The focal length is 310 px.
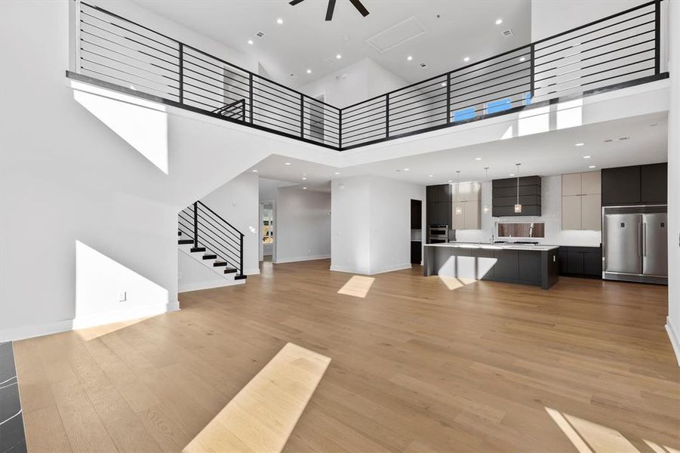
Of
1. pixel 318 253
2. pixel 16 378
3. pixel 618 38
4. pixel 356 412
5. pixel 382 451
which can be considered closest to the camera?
pixel 382 451

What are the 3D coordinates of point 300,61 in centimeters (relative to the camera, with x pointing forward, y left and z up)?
(884, 113, 474)

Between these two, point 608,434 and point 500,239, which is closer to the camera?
point 608,434

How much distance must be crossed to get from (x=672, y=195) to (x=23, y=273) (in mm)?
7607

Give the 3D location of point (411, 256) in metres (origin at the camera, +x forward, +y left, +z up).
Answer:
(10.90, -2.54, -1.06)

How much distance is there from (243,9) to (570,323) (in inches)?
328

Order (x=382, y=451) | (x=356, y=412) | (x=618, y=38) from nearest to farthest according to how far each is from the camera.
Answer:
(x=382, y=451) → (x=356, y=412) → (x=618, y=38)

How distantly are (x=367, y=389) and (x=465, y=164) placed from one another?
617cm

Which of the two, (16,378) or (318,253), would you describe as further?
(318,253)

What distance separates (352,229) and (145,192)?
18.1 ft

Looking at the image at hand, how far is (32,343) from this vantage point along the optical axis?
3.49m

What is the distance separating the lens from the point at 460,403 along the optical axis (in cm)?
224

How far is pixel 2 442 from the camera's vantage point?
1824 mm

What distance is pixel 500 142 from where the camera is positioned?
17.4 ft

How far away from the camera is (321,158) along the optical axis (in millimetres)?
7172

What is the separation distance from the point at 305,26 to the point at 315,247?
26.0ft

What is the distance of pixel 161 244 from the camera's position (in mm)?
4734

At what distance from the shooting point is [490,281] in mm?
7273

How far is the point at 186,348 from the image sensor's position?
3340 mm

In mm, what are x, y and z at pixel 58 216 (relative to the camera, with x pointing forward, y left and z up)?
(3846, 3519, 127)

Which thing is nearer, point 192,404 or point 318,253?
point 192,404

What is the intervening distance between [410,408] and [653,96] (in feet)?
16.2

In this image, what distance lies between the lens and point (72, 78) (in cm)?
392
